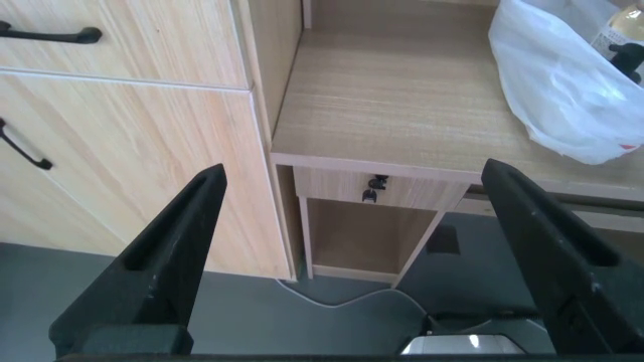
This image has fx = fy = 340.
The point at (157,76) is 119 mm above the table.
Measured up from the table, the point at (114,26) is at 181 mm.
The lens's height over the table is 385 mm.
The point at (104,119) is 34 mm above the table.
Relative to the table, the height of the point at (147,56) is 147 mm.
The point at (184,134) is 17 mm above the table.
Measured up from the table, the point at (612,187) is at 0 mm.
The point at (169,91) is 97 mm above the table.
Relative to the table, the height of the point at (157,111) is 59 mm.
